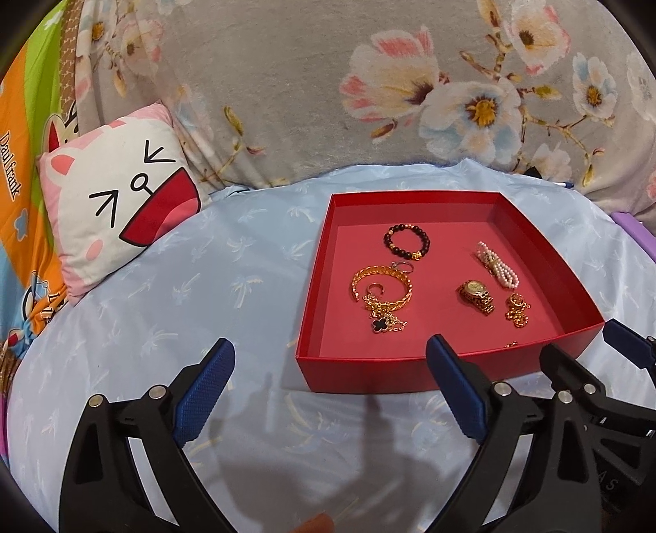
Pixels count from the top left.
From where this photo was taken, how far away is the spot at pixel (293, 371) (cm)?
About 18.1 cm.
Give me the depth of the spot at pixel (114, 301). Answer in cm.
Roughly 27.2 cm from the viewpoint.
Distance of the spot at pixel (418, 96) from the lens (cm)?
It's roughly 34.8 cm from the lens.
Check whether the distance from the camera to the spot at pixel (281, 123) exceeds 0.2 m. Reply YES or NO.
YES
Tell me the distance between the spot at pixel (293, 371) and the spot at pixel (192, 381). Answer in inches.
4.5 in
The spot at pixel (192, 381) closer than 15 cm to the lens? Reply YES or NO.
YES
